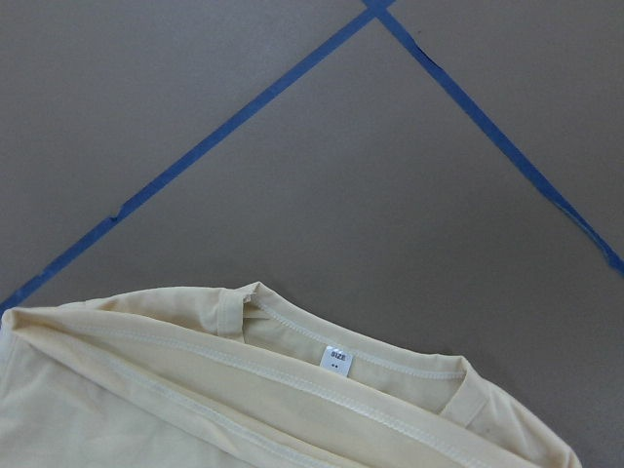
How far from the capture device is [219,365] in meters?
0.316

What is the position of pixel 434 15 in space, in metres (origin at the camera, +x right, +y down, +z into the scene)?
(0.094, -0.169, 0.350)

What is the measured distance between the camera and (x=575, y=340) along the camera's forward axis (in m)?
0.303

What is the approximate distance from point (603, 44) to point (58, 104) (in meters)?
0.429

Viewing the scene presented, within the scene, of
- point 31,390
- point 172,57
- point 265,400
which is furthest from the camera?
point 172,57

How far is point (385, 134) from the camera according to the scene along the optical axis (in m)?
0.340

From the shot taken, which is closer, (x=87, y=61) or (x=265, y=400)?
(x=265, y=400)

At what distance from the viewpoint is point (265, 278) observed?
33.4 centimetres

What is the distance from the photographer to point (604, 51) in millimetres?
331

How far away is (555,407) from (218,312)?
235 mm

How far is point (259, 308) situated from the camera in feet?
1.039

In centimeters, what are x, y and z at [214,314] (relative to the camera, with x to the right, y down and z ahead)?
(-6.9, 5.7, 31.5)

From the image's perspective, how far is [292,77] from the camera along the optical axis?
35.5 centimetres

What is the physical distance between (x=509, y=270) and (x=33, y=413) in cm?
35.7

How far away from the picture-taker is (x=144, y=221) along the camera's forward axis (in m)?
0.351

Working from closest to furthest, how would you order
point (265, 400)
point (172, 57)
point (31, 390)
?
1. point (265, 400)
2. point (31, 390)
3. point (172, 57)

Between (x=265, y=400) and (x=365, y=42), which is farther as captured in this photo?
(x=365, y=42)

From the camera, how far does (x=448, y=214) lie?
326 mm

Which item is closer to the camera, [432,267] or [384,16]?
[432,267]

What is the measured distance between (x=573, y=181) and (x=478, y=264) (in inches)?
3.55

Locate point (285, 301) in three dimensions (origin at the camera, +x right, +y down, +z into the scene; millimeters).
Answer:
(-20, 49, 317)

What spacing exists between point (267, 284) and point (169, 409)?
11.0 cm

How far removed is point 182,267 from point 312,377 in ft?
0.416
